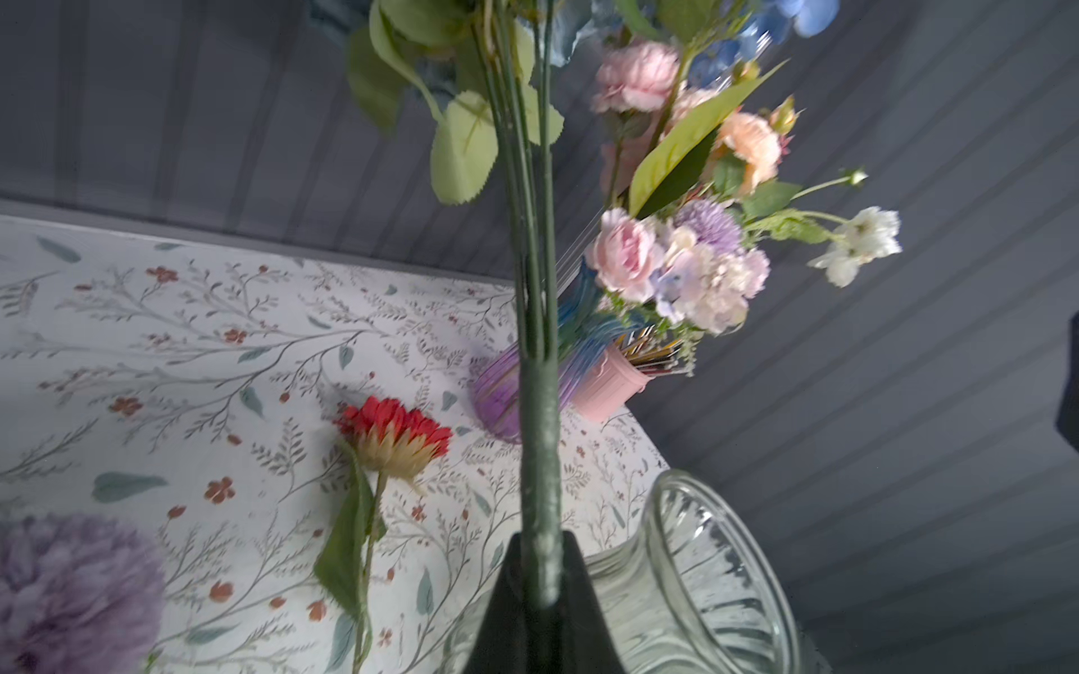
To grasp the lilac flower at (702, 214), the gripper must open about 3.7 cm.
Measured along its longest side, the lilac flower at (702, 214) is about 5.7 cm.
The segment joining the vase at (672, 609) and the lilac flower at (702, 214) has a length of 27.1 cm.
